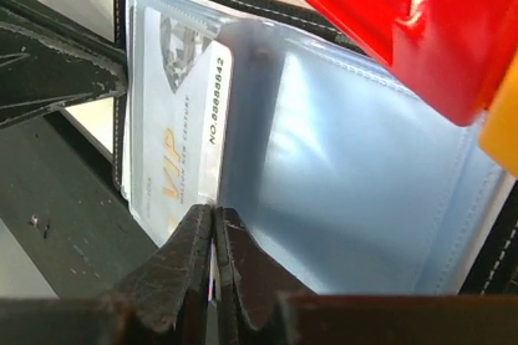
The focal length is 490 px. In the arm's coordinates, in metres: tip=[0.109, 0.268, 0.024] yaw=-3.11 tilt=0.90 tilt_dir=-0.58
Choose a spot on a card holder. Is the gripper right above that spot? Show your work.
Card holder: pixel (379, 242)
Spot straight below the gripper: (250, 198)
Gap right in the picture ≈ 0.046 m
Gap up in the picture ≈ 0.006 m (measured in the arm's xy plane; from this camera angle, the point appears below the landing spot)
Picture right, in the arm's axes = (cos(yaw), sin(yaw)) = (cos(-3.11), sin(-3.11)) = (-1.000, -0.032)
Picture up, in the arm's axes = (-sin(yaw), cos(yaw)) = (0.032, -1.000)
Move = gap right · picture right + gap up · picture up = 0.046 · (-1.000, -0.032) + 0.006 · (0.032, -1.000) = (-0.046, -0.007) m
Goal = tip + move = (0.109, 0.268) + (-0.046, -0.007) = (0.063, 0.261) m
Length of the move = √((-0.046)² + (-0.007)²) = 0.047 m
Lined up (within 0.02 m)? 0.047 ≥ 0.02, so no
